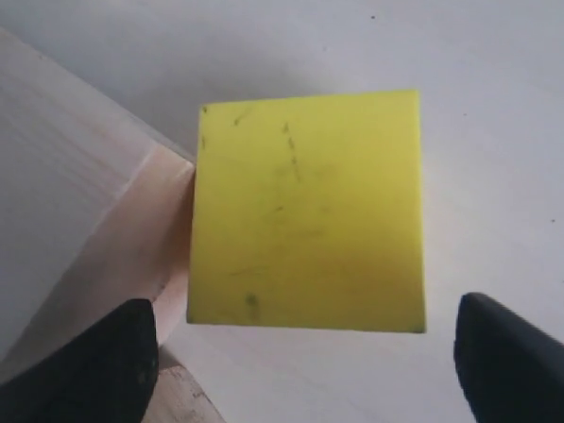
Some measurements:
Does the large cube seen at 66,181 sit sideways between the yellow cube seen at 307,210 and the image's left edge?
A: yes
B: no
A
Say the large cube seen at 66,181 is blown rightward. Does it drift toward the edge or the middle of the image?
A: the middle
B: the edge
A
